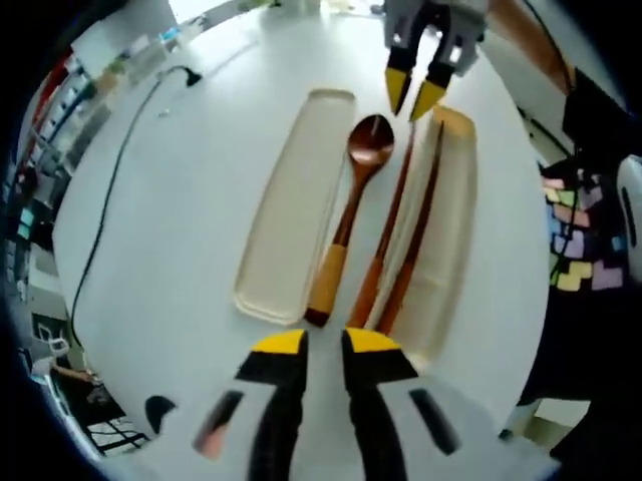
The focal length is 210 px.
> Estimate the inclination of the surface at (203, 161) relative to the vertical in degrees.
About 90 deg
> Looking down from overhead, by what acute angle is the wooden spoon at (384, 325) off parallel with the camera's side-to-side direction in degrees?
About 65 deg
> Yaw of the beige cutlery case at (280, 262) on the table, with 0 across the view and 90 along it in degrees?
About 77 deg
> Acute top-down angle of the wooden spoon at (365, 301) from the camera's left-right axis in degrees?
About 68 deg
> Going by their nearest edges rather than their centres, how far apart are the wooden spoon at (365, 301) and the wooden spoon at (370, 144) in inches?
About 0.4 inches
